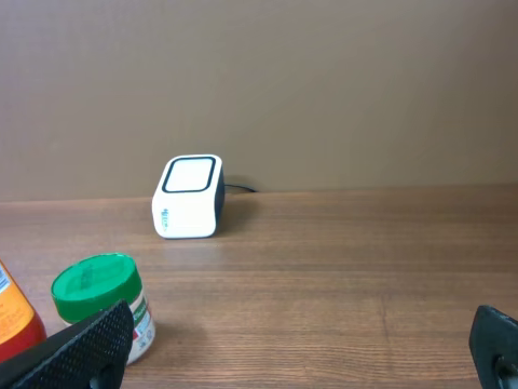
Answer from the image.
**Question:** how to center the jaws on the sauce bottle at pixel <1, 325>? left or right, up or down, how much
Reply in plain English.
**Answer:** Move 0.238 m left and 0.138 m down to align with the sauce bottle at pixel <1, 325>.

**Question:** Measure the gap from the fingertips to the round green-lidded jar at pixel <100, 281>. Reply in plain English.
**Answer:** Roughly 0.258 m.

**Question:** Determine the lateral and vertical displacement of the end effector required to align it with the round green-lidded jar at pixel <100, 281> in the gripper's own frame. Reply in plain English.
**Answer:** In the tool frame, pointing the fingers straight at the round green-lidded jar at pixel <100, 281> calls for a shift of 0.168 m left and 0.115 m down.

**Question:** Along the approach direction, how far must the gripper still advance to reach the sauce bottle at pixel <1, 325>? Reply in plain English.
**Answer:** Approx. 0.132 m.

